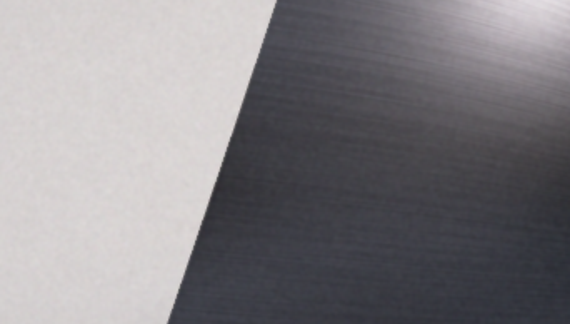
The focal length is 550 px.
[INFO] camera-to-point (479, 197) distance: 178 mm
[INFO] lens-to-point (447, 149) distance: 175 mm
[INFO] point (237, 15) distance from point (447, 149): 78 mm
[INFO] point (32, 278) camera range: 150 mm
